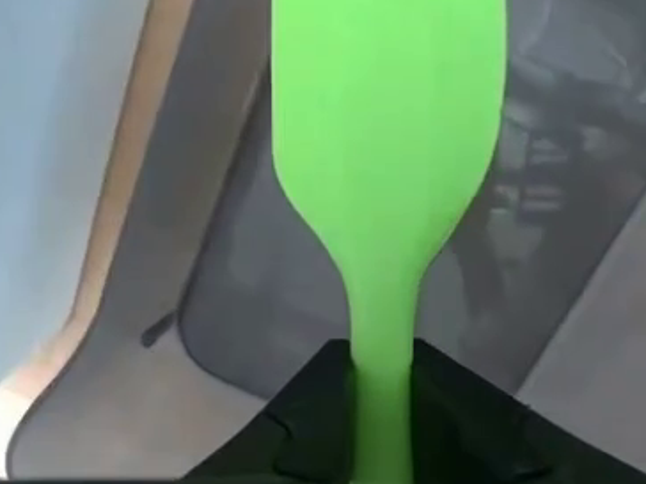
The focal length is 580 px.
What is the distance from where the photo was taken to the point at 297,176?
0.097m

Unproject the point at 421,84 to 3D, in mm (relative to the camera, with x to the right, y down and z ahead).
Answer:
(16, -25, 93)

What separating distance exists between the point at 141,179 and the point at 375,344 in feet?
0.463

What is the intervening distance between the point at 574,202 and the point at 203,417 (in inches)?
6.40

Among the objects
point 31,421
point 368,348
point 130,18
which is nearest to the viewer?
point 368,348

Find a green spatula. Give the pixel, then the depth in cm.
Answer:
(387, 153), 9.4 cm

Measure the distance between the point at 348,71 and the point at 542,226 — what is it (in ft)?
0.389

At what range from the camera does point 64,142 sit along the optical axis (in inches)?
6.53

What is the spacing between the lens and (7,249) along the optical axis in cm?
15.5

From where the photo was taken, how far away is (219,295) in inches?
8.45

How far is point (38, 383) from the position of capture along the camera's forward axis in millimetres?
239

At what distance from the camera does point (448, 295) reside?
0.653ft

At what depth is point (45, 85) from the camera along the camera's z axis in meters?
0.145

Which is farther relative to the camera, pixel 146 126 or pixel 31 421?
pixel 31 421

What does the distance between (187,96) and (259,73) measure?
1.05 inches

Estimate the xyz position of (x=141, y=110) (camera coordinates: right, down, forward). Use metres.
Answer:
(-0.063, -0.045, 0.200)

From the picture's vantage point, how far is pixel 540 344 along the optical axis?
0.648ft

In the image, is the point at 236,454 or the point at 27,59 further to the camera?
the point at 27,59
